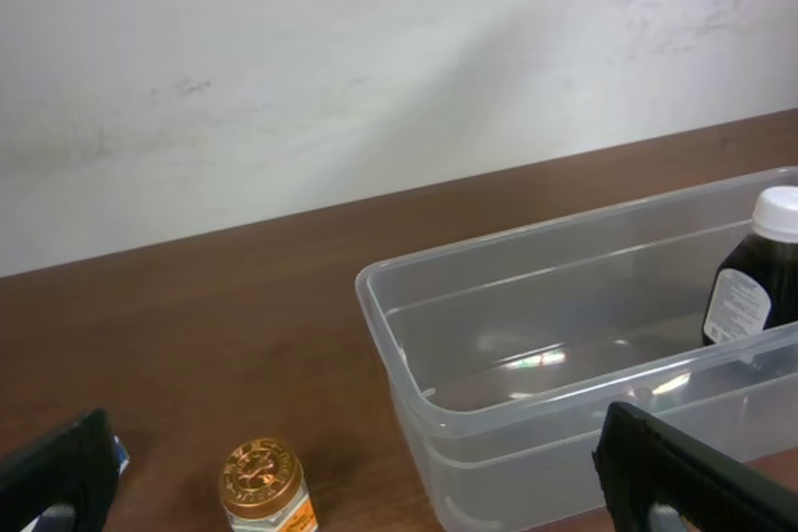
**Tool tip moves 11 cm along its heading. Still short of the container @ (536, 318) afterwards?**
Yep

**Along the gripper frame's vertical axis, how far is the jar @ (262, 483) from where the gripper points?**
Down: 12.5 cm

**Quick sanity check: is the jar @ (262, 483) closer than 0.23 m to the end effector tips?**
Yep

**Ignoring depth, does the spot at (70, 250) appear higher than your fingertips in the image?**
Yep

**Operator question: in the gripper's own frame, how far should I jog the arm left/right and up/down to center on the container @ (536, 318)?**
Right: 11.9 cm and down: 11.5 cm

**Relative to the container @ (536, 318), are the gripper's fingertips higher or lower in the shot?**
Lower

